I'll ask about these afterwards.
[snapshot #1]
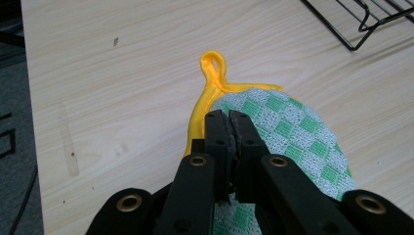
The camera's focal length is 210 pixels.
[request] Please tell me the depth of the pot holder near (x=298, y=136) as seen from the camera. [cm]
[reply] About 12.5 cm
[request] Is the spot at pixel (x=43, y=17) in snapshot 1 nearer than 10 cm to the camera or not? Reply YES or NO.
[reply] NO
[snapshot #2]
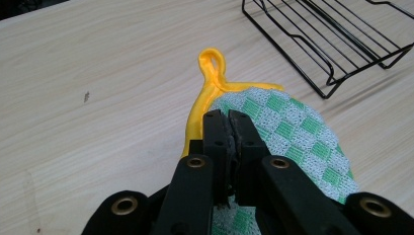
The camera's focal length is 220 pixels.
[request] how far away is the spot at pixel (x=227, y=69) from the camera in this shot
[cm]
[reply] About 29.8 cm
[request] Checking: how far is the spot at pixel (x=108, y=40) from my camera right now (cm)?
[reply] About 32.7 cm
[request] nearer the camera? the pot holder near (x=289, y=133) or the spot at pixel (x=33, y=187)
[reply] The pot holder near (x=289, y=133)
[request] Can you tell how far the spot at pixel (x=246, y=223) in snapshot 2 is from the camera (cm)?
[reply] About 9.2 cm
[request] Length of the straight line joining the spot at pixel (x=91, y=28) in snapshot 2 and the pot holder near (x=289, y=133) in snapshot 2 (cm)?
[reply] About 34.5 cm
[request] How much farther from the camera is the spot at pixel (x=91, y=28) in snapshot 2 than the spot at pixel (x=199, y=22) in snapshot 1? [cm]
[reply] 4.9 cm
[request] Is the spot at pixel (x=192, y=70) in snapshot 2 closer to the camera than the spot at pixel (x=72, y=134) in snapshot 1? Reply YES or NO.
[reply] NO
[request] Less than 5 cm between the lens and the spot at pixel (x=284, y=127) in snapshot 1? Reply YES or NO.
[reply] NO
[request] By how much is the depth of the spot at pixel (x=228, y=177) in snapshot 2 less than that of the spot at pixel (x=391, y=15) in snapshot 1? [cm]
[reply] 13.9 cm
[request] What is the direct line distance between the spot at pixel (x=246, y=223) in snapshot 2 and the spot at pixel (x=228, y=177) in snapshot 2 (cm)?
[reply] About 2.4 cm
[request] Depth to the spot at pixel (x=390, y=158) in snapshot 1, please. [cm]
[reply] About 20.4 cm
